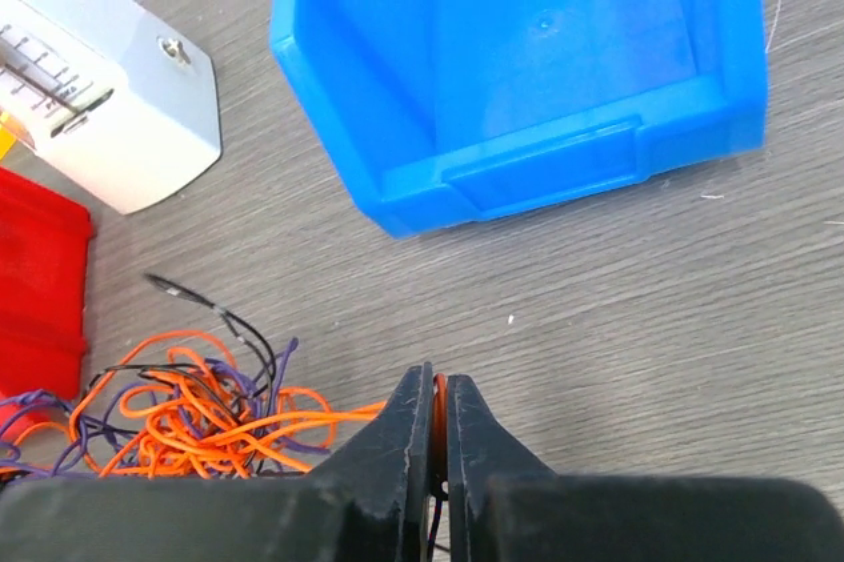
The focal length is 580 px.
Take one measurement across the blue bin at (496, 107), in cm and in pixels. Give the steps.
Actual size ≈ 15.8 cm
Edges: (310, 118), (764, 118)
Size in pixels = 764 - 310 = 454 px
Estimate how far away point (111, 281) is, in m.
0.384
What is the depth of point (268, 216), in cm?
33.7
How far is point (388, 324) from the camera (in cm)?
27.9
